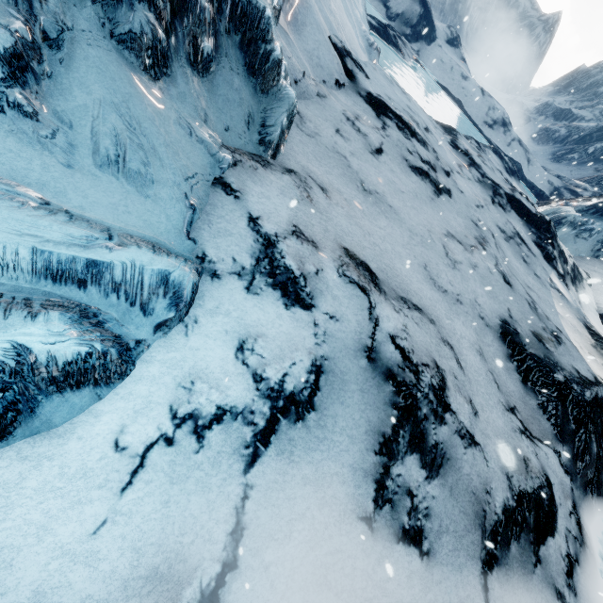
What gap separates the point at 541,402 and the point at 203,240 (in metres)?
8.01

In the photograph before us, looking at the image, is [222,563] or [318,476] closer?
[222,563]

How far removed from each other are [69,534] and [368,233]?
6.04m

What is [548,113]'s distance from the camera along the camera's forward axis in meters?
62.9

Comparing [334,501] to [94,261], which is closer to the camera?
[94,261]

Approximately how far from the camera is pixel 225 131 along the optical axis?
182 inches

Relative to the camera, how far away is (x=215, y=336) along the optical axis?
3174 mm

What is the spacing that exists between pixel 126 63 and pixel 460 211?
11255mm

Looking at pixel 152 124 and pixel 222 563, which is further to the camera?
pixel 152 124

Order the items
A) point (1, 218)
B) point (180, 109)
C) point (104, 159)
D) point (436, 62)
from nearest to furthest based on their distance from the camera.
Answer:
point (1, 218), point (104, 159), point (180, 109), point (436, 62)

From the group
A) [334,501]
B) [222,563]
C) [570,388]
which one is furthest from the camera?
[570,388]

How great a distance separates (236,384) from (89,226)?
1939mm

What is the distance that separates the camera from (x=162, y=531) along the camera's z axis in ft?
7.55

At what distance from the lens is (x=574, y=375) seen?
7.73 meters

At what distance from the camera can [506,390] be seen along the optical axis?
6.62 m

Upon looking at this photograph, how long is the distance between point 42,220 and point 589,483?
34.4ft

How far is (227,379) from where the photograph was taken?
3.04 meters

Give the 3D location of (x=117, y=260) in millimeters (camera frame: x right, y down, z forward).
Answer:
(-1574, -350, 2576)

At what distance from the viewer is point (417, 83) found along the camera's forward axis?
1047 inches

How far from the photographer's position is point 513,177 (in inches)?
1094

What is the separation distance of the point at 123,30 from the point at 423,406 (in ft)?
18.9

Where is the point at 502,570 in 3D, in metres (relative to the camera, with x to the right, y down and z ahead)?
(2.73, 3.65, 4.09)

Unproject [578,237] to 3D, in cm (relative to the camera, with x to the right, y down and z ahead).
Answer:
(2029, -467, 2212)
